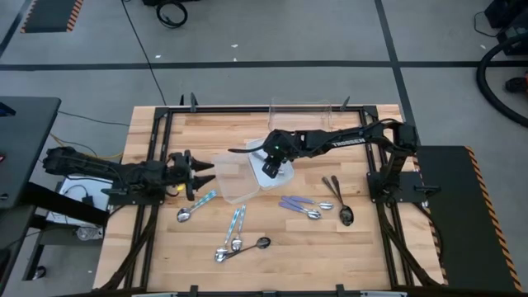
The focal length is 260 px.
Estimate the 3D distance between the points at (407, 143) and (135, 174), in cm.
80.4
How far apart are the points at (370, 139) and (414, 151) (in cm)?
11.9
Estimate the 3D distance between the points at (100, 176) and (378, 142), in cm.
86.5
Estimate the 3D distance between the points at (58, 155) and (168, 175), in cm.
34.1
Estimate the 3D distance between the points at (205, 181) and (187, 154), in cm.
11.3
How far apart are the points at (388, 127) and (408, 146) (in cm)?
7.9
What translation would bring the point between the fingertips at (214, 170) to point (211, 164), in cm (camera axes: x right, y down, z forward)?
-1.3, -1.9, 0.8
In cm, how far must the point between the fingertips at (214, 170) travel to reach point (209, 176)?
3.7
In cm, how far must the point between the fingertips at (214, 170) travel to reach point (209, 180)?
4.1
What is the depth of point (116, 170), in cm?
82.8
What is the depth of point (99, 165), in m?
0.81
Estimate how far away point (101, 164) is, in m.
0.81
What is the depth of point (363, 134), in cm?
70.4
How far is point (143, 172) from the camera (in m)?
0.77
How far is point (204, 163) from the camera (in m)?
0.91
